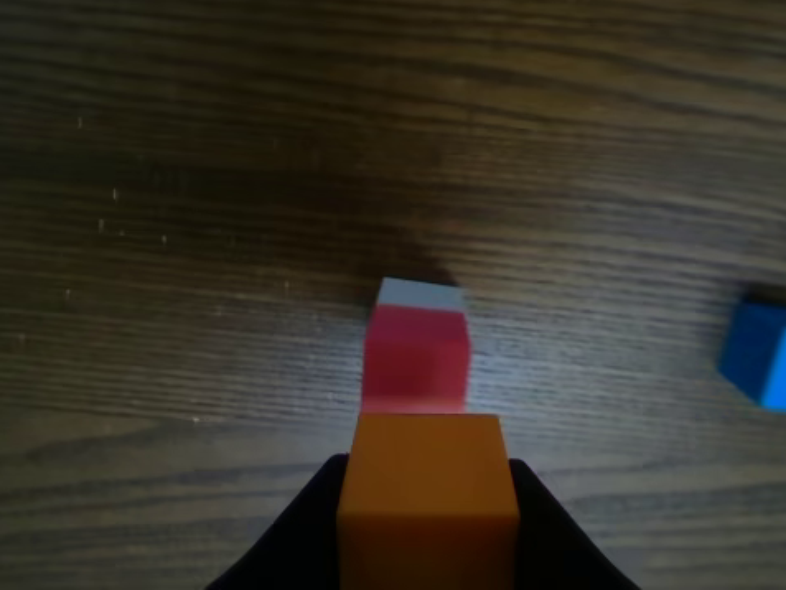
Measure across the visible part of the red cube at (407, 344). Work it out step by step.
Actual span ~ 2.6 cm
Opposite edges: (363, 343), (471, 347)
Span in pixels = sqrt((471 - 363)**2 + (347 - 343)**2) = 108 px
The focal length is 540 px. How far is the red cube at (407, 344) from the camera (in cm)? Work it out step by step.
Distance = focal length * actual span / span in pixels = 540 * 2.6 / 108 = 13.0 cm
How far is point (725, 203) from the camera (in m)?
0.167
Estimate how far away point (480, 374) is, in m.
0.183
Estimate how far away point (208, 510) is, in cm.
19.9
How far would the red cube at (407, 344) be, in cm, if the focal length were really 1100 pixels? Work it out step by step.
Distance = focal length * actual span / span in pixels = 1100 * 2.6 / 108 = 26.5 cm
